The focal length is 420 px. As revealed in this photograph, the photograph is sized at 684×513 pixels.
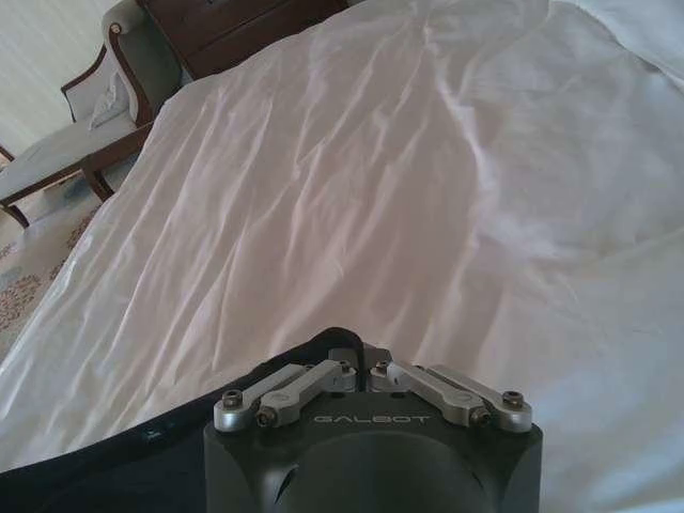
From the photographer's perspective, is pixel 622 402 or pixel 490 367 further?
pixel 490 367

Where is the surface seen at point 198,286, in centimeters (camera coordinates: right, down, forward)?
(-20.4, 3.9, 61.3)

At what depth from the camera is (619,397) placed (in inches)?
11.79

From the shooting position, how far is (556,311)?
0.362 m

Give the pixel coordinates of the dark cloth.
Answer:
(129, 454)

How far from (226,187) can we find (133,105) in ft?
7.513

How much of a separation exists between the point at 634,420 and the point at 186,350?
1.538ft

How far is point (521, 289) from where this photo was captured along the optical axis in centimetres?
39.6

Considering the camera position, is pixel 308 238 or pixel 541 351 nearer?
pixel 541 351

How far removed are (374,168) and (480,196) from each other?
0.176m

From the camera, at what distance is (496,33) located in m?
0.745

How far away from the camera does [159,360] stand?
21.83 inches

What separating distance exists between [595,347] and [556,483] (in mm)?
108

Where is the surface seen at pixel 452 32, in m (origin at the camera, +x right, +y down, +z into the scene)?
(0.233, -0.461, 0.838)

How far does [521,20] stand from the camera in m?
0.731

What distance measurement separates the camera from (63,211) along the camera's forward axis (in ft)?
10.225

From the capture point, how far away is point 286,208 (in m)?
0.645

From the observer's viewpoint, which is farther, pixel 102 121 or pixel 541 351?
pixel 102 121
